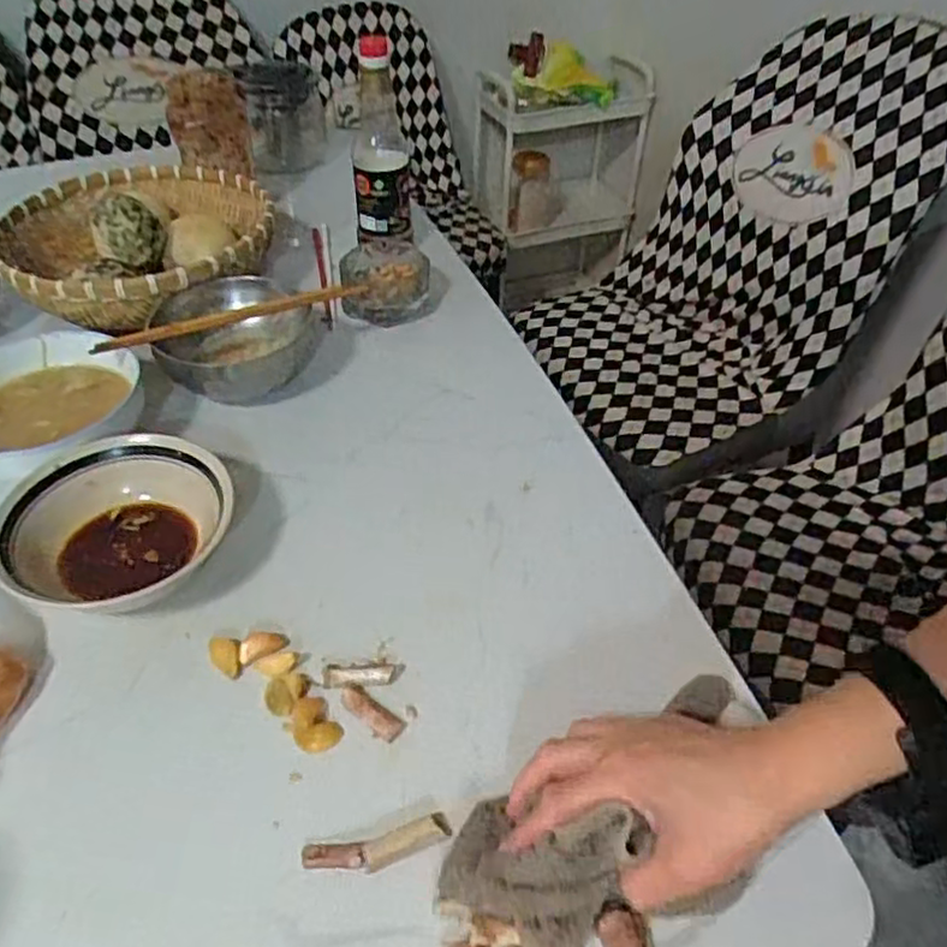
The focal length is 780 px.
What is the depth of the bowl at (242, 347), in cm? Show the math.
Endpoints: (150, 322), (323, 323)
Real span ≈ 16.6 cm
Apparent span = √((323 - 150)² + (323 - 322)²) = 173 px
Distance from the camera = focal length · real span / apparent span = 780 · 16.6 / 173 = 74.8 cm
